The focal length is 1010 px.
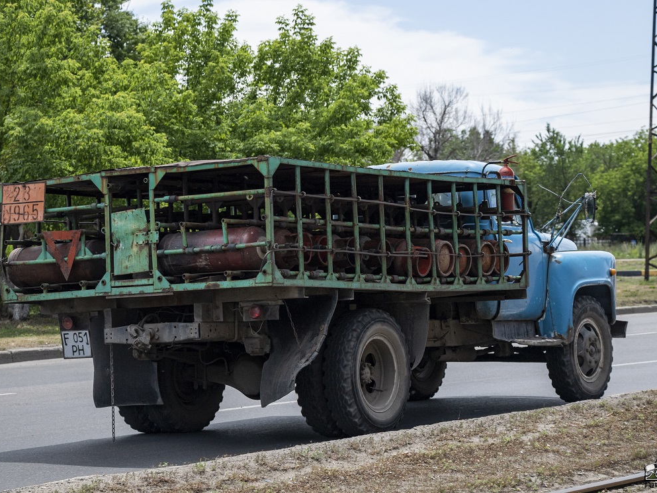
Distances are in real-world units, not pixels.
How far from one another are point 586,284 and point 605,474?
4541mm

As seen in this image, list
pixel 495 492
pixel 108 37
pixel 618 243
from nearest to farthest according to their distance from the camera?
pixel 495 492 → pixel 108 37 → pixel 618 243

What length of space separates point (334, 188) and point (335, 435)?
2.18 meters

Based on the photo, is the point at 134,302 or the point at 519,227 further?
the point at 519,227

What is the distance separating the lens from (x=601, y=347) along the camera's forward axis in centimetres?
1064

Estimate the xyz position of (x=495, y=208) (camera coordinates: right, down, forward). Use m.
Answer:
(1.56, -0.35, 9.43)

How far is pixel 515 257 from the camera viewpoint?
9838 mm

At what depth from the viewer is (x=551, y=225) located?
10646 millimetres

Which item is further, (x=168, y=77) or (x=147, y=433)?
(x=168, y=77)

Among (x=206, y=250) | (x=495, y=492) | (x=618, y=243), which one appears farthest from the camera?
(x=618, y=243)

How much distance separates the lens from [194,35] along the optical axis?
27.9 m

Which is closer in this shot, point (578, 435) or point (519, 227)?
point (578, 435)

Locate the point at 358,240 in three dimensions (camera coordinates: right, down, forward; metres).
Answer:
(0.23, -0.05, 7.70)

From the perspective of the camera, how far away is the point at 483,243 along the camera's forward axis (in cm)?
930

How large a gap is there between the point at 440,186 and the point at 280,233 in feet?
8.44

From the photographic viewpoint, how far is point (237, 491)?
5.49m

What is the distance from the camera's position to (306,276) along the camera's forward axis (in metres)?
7.19

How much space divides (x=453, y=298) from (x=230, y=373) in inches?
95.6

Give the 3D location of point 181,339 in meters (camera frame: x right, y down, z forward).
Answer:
(-1.09, 0.68, 7.45)

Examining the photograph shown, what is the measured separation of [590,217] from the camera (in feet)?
32.5

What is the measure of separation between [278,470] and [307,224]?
195 centimetres

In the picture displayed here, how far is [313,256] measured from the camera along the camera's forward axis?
24.5ft

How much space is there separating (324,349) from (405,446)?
1252 mm
